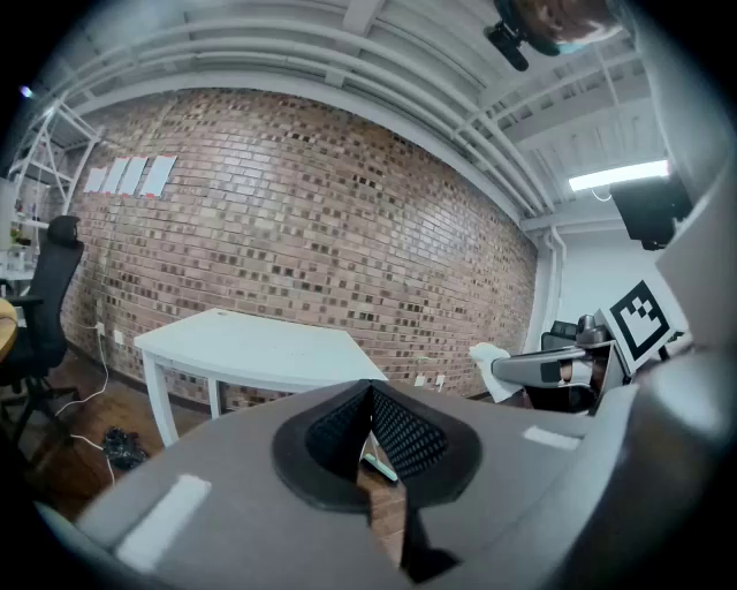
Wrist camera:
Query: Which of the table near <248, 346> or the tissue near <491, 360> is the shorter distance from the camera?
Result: The tissue.
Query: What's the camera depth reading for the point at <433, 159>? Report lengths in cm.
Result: That's 128.7cm.
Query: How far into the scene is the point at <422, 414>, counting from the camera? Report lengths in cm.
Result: Around 6.4cm.
